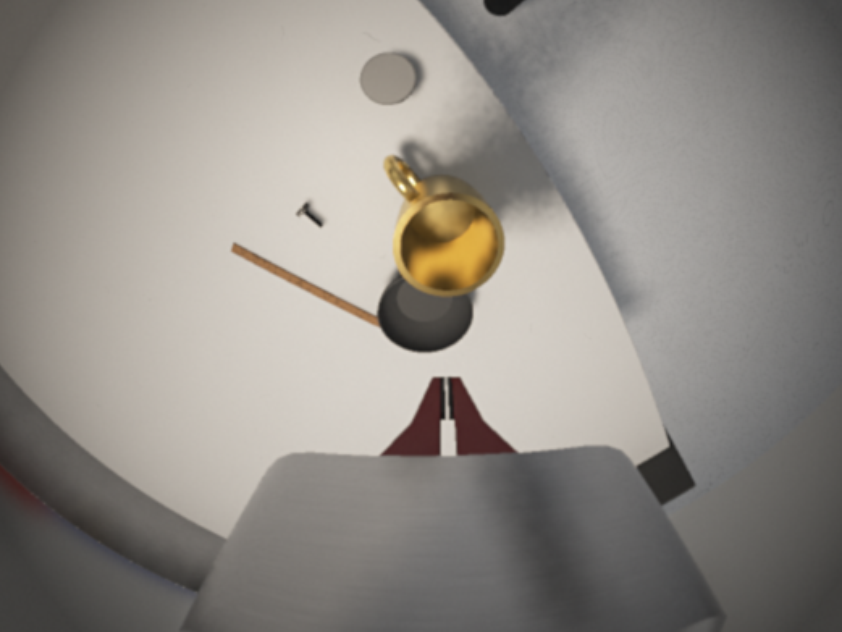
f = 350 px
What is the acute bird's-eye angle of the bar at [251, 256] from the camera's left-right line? roughly 32 deg
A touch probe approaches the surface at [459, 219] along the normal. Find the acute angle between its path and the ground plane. roughly 90 deg
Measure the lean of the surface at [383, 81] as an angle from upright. roughly 90 deg
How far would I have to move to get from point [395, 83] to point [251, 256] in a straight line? roughly 8 inches
